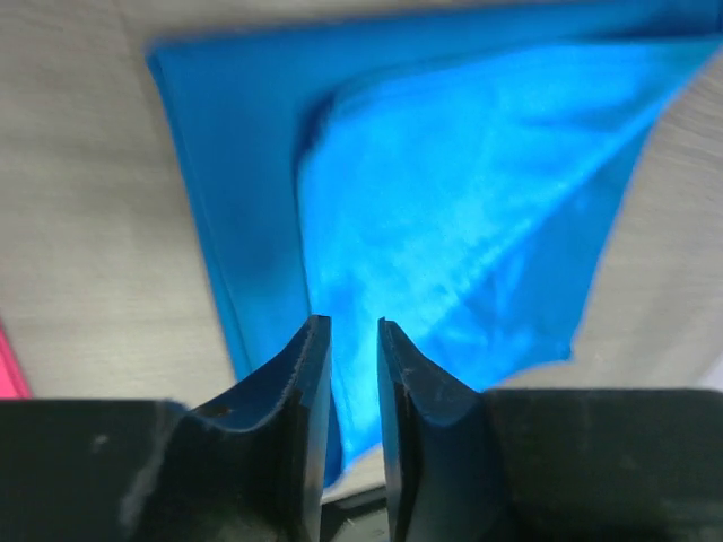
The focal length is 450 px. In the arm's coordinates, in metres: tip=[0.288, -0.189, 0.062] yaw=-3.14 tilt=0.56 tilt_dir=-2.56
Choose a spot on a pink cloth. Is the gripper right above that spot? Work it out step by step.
Pink cloth: pixel (14, 388)
Spot straight below the gripper: (306, 270)
Error right in the image ≈ -0.107 m
Error up in the image ≈ -0.019 m
Image right, in the arm's axes = (cos(yaw), sin(yaw)) = (cos(-3.14), sin(-3.14)) = (-1.000, -0.002)
Image up, in the arm's axes = (-sin(yaw), cos(yaw)) = (0.002, -1.000)
Move = error right × image right + error up × image up = -0.107 × (-1.000, -0.002) + (-0.019) × (0.002, -1.000) = (0.107, 0.019) m
New position = tip + move = (0.288, -0.189) + (0.107, 0.019) = (0.395, -0.170) m
Distance to move = √(0.107² + 0.019²) = 0.109 m
Lined up (within 0.02 m)? 0.109 ≥ 0.02, so no
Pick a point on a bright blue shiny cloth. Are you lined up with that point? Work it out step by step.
Bright blue shiny cloth: pixel (418, 169)
Spot straight below the gripper: (306, 270)
Error right in the image ≈ 0.051 m
Error up in the image ≈ 0.034 m
Image right, in the arm's axes = (cos(yaw), sin(yaw)) = (cos(-3.14), sin(-3.14)) = (-1.000, -0.002)
Image up, in the arm's axes = (-sin(yaw), cos(yaw)) = (0.002, -1.000)
Move = error right × image right + error up × image up = 0.051 × (-1.000, -0.002) + 0.034 × (0.002, -1.000) = (-0.051, -0.034) m
New position = tip + move = (0.288, -0.189) + (-0.051, -0.034) = (0.237, -0.223) m
Distance to move = √((-0.051)² + (-0.034)²) = 0.061 m
Lined up (within 0.02 m)? 0.061 ≥ 0.02, so no
